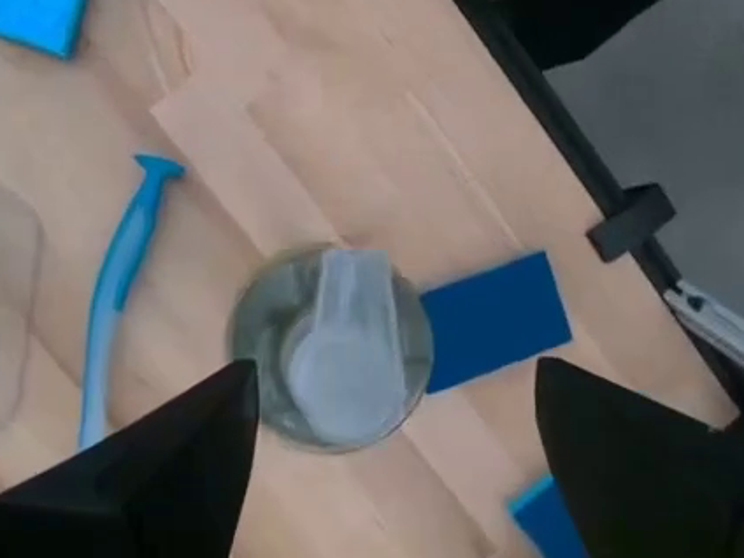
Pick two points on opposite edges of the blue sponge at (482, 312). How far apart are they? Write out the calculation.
Real size ≈ 6.0 cm
Edge pixels: (470, 278), (502, 365)
Apparent size = √((502 - 470)² + (365 - 278)²) = 93 px
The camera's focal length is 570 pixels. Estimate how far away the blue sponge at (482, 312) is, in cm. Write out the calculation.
Depth = focal length · real size / apparent size = 570 · 6.0 / 93 = 36.8 cm
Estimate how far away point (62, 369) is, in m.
0.344
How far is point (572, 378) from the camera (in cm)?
9.4
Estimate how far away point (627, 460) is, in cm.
7.7
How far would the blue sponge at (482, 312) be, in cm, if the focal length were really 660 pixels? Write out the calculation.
Depth = focal length · real size / apparent size = 660 · 6.0 / 93 = 42.6 cm
